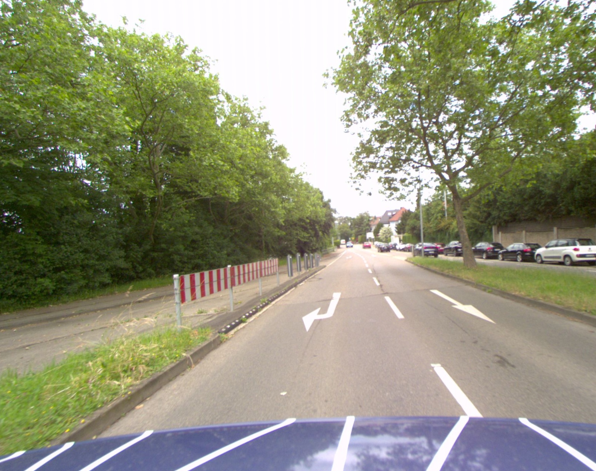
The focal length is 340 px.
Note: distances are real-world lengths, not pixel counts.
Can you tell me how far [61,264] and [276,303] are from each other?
8.35 meters

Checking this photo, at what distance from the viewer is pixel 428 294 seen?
10433 mm

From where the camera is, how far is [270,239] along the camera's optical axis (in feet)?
127

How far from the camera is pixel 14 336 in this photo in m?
9.99

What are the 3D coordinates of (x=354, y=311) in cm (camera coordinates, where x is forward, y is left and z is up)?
(840, -151, -195)

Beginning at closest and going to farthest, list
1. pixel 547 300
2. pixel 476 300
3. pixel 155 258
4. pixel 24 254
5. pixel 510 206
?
1. pixel 547 300
2. pixel 476 300
3. pixel 24 254
4. pixel 155 258
5. pixel 510 206

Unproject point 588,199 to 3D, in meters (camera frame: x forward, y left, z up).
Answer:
(20.80, -20.61, 2.59)

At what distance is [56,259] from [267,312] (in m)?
8.67

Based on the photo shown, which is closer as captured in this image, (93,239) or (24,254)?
(24,254)

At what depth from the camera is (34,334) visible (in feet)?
33.2

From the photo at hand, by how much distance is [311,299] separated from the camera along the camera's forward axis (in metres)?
10.8

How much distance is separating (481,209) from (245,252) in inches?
966

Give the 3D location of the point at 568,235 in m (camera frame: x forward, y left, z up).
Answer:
(21.78, -19.91, 0.04)

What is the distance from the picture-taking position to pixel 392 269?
830 inches

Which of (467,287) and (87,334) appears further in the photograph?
(467,287)

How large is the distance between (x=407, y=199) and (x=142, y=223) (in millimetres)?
15566

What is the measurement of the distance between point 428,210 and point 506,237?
20041 mm

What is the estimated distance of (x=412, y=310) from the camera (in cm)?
804

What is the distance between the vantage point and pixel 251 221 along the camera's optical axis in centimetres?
3688

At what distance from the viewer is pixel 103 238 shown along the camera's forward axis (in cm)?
1518

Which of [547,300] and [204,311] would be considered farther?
[204,311]

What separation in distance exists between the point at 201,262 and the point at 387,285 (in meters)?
13.3

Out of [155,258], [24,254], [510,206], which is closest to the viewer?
[24,254]
